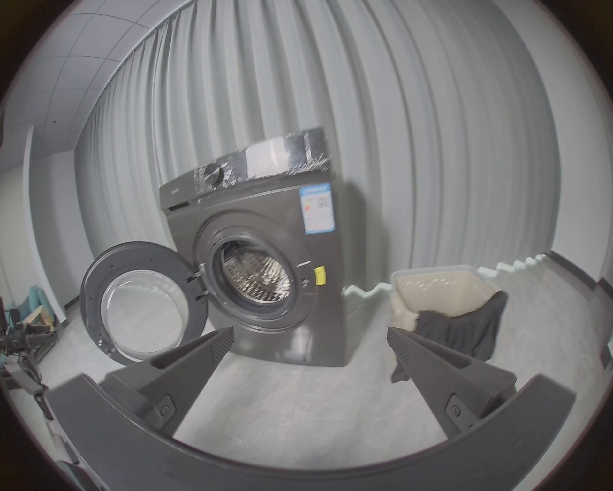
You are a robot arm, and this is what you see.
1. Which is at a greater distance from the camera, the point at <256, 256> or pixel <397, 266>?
pixel <397, 266>
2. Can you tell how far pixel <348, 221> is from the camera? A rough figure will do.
around 96 centimeters
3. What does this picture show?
A wide-angle view past two dark gripper jaws shows a dark grey front-loading washing machine with its door open, next to a cream basket with dark cloth hanging over its edge.
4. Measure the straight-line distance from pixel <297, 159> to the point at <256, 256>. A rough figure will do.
around 57 centimeters
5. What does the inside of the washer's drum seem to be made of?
Shiny metal
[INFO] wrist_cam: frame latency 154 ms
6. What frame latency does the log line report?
The log line reports a frame latency of 154 ms.
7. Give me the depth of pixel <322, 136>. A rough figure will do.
around 32 centimeters
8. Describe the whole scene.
A dark grey washing machine stands on a pale floor with its round door swung open, in front of long pale grey-green curtains. To its right is a cream basket with dark fabric draped over the side, and some cluttered items sit at the far left edge. The dark jaws of a gripper reach in from the bottom of the fisheye view.
